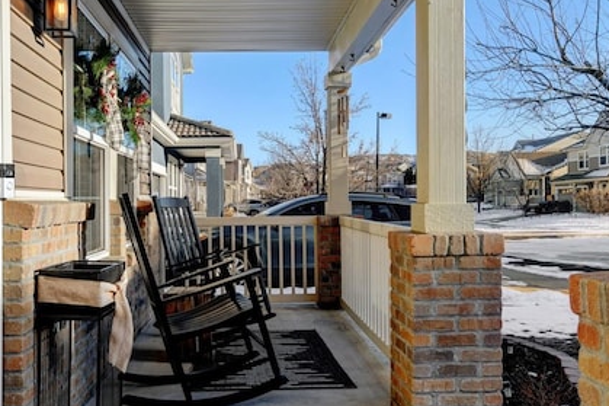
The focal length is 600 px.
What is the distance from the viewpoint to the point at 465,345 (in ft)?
8.60

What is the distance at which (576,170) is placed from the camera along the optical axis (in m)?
19.2

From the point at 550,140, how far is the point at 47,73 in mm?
5370

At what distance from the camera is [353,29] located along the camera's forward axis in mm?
4512

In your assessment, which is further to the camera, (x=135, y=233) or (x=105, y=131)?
(x=105, y=131)

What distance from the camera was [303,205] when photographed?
23.2ft

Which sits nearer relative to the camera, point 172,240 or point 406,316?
point 406,316

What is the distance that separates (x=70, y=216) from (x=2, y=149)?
54cm

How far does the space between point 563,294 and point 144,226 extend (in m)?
5.40

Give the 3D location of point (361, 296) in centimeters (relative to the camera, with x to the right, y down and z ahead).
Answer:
(42, 71, 459)

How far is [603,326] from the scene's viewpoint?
1.27 meters

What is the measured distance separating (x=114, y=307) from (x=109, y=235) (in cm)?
156

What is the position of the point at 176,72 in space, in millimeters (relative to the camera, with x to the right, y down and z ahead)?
(-2678, -2731, 12312)

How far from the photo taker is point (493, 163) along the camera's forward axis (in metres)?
14.4

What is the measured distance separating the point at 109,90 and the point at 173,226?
984 millimetres

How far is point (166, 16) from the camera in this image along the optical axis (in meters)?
4.70

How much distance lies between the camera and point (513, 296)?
23.8ft

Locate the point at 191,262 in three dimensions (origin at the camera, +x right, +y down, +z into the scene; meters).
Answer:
(-0.77, 0.40, 3.97)

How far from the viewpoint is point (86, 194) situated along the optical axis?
343cm

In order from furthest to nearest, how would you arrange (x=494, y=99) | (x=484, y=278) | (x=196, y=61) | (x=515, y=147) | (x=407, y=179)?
(x=196, y=61) → (x=407, y=179) → (x=515, y=147) → (x=494, y=99) → (x=484, y=278)

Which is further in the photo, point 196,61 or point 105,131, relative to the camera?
point 196,61

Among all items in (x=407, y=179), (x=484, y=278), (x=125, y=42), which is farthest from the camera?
(x=407, y=179)

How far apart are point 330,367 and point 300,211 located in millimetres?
3581
